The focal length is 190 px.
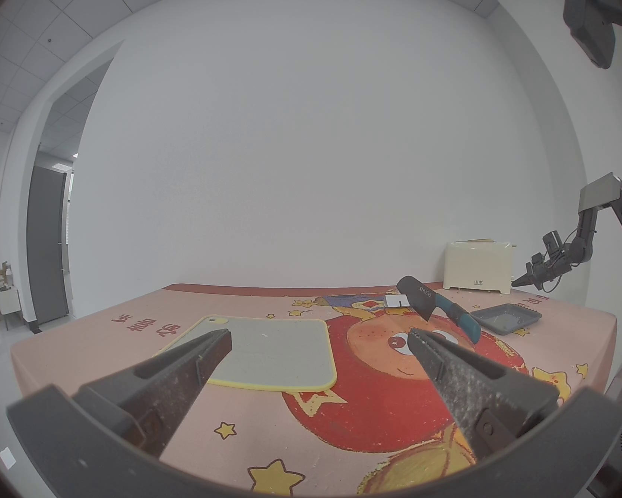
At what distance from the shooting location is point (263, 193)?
641mm

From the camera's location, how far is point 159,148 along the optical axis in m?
0.61

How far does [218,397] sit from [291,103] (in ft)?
2.70

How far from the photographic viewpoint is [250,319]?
387 millimetres

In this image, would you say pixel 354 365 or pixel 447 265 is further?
pixel 447 265

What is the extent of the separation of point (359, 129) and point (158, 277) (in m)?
0.95

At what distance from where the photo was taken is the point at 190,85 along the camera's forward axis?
0.58 metres

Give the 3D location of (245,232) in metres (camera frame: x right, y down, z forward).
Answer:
(-0.225, -0.055, 0.647)

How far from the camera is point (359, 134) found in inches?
24.76

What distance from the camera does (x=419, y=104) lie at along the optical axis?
0.60 m

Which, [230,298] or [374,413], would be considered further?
[230,298]

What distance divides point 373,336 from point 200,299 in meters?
0.46

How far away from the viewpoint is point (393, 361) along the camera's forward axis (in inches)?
9.59

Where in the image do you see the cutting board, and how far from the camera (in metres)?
(267, 351), 0.273 metres

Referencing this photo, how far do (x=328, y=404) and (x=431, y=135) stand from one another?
0.90 meters

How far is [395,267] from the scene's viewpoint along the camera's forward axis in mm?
663

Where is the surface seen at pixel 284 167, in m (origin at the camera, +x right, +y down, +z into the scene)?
(-0.092, -0.282, 0.637)
